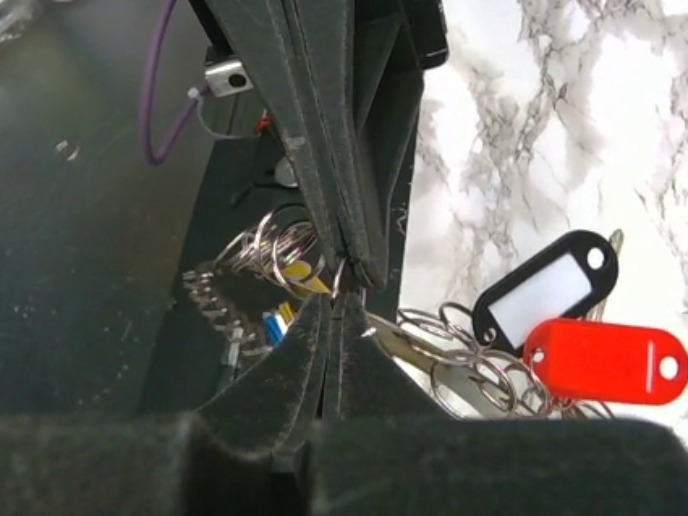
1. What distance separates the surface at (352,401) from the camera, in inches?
3.4 inches, roughly.
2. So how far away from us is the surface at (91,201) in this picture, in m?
0.516 metres.
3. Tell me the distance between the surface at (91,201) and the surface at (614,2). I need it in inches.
Estimated: 17.1 inches.
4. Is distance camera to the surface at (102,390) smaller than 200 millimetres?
nope
